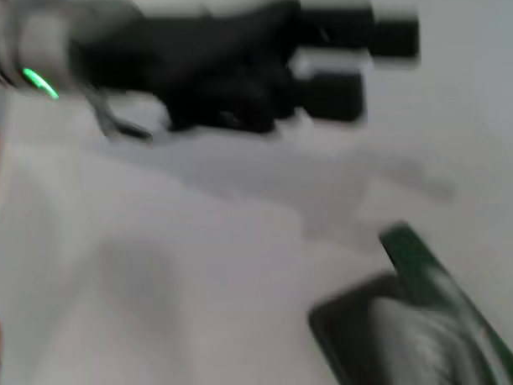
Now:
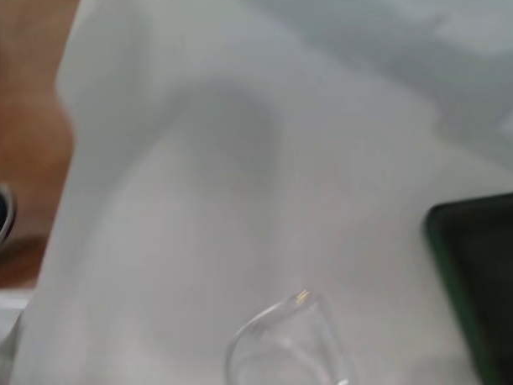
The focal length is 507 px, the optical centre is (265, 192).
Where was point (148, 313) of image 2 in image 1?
out of view
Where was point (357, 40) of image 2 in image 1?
[224, 172]
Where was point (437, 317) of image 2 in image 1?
out of view
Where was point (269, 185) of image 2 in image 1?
[174, 329]
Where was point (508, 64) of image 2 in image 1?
[350, 156]
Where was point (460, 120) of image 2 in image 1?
[321, 219]
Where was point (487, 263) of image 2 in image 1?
[362, 346]
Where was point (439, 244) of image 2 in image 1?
[322, 340]
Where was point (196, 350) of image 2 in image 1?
out of view
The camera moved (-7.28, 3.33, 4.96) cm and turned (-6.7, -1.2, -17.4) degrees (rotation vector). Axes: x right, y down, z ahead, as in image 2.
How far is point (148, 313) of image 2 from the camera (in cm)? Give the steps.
Same point in image 1: out of view, so can't triangulate
Estimated depth ≈ 25.2 cm
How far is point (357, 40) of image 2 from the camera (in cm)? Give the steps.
Same point in image 1: (224, 172)
Lens distortion: small
Corrected for the turn = (224, 172) rotated by (6.7, 1.2, 17.4) degrees = (251, 103)
Parallax in x = 251 - 357 = -106 px
Pixels from centre = 251 - 265 = -14 px
Depth = (focal length * move right - pixels from centre * move ahead) / parallax = (507 * (-7.28) - (-14) * 4.96) / (-106) = (-3690.96 - (-69.44)) / (-106) = -3621.52 / (-106) = 34.2 cm
